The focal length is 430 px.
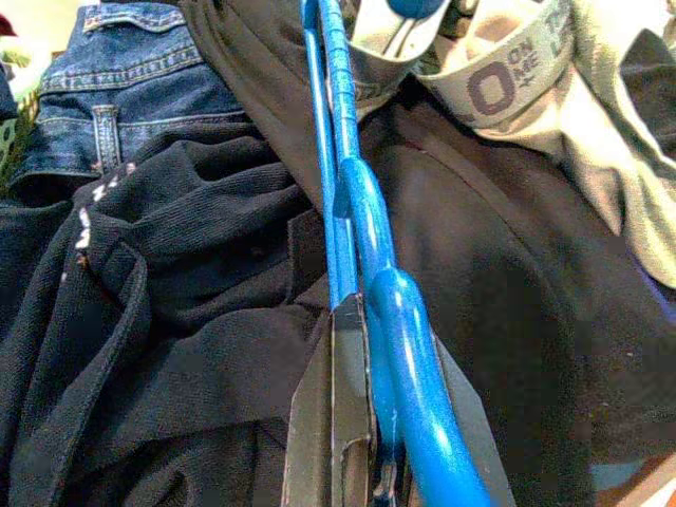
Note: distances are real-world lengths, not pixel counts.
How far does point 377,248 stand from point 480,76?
145 mm

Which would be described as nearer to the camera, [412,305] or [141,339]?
[412,305]

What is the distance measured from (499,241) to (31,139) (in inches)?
11.35

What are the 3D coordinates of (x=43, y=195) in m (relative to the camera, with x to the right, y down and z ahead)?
(-0.186, -0.032, 0.275)

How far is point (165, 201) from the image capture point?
7.38 inches

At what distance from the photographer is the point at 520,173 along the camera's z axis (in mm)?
202

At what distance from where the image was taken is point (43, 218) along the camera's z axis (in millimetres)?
238

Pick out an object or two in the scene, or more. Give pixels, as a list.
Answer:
- blue hanger (364,222)

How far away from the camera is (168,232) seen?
0.564 feet

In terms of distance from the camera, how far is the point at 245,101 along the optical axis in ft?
0.77

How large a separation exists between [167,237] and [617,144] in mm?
196

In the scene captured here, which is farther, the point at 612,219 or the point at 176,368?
the point at 612,219

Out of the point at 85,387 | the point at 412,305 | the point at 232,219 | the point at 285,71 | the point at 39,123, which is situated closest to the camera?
the point at 412,305

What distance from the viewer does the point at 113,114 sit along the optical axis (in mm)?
289

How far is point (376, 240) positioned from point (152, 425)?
0.424 ft

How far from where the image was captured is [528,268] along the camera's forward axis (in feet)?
0.55

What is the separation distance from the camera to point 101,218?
0.547 feet

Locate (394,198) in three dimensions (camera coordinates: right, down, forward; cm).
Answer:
(2.3, -2.0, 17.3)
